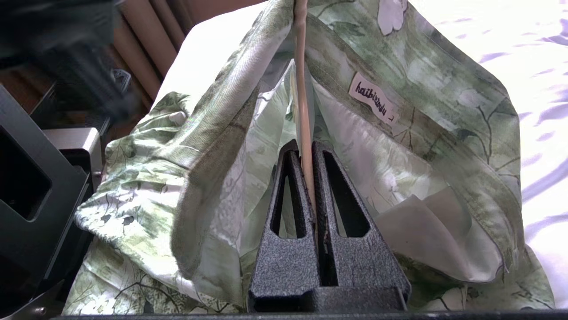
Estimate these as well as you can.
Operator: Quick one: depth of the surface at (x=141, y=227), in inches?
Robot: 13.0 inches
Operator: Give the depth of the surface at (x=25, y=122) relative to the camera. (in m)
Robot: 0.349 meters
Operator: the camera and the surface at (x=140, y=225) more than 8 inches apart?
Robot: yes
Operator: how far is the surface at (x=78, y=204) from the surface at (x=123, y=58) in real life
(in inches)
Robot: 43.5 inches
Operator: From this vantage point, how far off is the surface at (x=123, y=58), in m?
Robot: 1.299 meters
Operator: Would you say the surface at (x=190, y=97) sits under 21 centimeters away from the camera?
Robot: no
